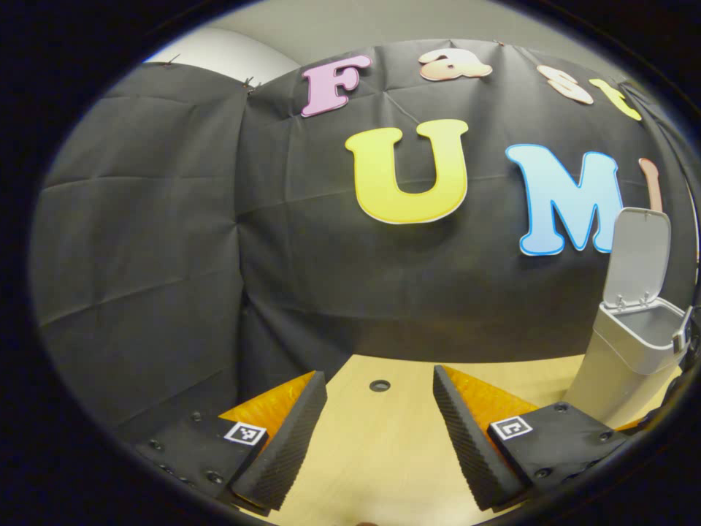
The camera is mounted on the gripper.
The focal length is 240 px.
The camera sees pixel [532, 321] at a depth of 466 mm.
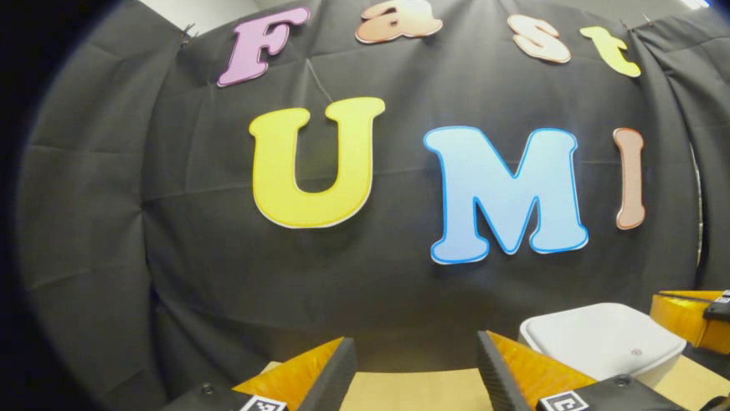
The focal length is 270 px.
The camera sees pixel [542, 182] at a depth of 522 mm.
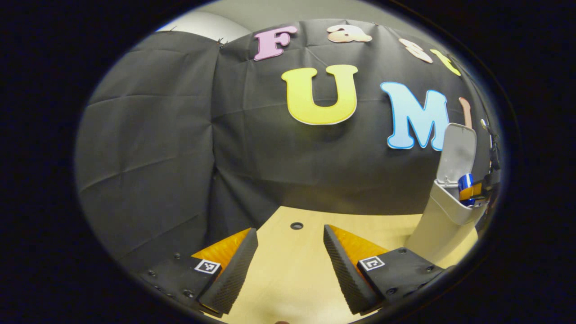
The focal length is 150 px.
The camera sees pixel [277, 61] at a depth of 618 mm.
